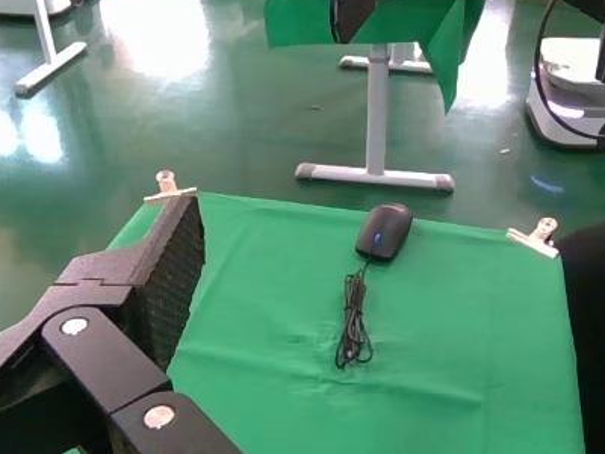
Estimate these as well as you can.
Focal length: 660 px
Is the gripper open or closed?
It looks open
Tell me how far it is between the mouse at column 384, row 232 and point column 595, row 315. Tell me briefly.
I'd say 26.8 centimeters.
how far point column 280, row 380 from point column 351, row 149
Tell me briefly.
Roughly 146.0 centimeters in a straight line.
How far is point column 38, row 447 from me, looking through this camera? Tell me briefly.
It's roughly 10.9 centimeters from the lens.
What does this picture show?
A black computer mouse with its cable bundled up lies on a green cloth held by clips, with a black gripper at the left and a shiny green floor behind.
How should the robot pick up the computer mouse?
Grip its body gently by the sides
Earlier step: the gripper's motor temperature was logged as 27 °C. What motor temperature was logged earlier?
27 °C
